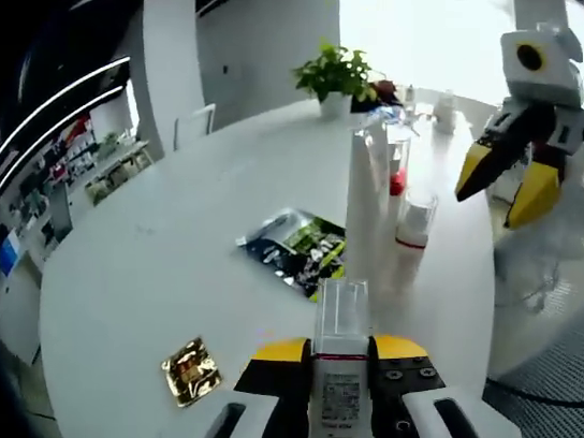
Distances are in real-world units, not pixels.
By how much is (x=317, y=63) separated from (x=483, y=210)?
871 millimetres

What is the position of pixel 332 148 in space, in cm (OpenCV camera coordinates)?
(10.6, -19.5, 60.1)

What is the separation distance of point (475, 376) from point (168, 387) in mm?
316

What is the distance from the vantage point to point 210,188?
1.685ft

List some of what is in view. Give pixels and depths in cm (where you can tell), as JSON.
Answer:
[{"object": "sachet", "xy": [292, 251], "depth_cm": 29.7}, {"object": "clear-capped bottle", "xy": [342, 315]}]

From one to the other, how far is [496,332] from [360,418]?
0.210 metres

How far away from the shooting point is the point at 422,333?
0.178m

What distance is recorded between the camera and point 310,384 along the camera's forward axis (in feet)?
0.266

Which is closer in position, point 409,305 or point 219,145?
point 409,305

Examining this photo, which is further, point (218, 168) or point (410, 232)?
point (218, 168)

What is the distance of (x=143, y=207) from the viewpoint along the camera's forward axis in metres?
0.523

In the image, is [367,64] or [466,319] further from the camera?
[367,64]

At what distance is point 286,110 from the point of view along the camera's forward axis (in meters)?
1.296

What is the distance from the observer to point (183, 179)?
0.605 m

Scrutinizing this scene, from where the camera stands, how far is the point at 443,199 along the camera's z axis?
1.146 feet

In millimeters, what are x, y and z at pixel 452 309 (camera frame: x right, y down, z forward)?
(172, 97, 187)

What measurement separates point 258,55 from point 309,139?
230.7 centimetres

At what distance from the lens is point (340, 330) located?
97 millimetres
